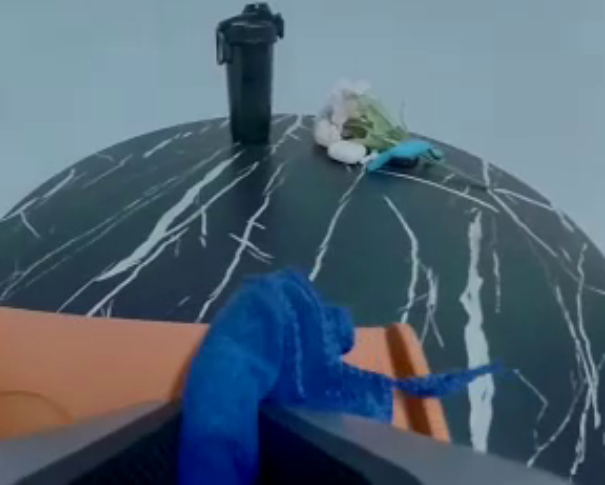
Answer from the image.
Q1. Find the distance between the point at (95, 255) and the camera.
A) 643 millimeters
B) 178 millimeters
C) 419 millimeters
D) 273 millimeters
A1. D

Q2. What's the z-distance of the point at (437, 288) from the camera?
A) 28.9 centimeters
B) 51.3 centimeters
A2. A

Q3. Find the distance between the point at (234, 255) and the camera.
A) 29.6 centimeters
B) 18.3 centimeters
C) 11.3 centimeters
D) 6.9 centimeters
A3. A

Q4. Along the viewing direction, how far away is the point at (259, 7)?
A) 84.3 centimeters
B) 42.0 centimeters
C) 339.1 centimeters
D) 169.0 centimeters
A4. B

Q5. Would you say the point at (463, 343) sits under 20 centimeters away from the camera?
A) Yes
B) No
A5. B

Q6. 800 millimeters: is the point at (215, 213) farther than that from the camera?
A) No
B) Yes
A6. A

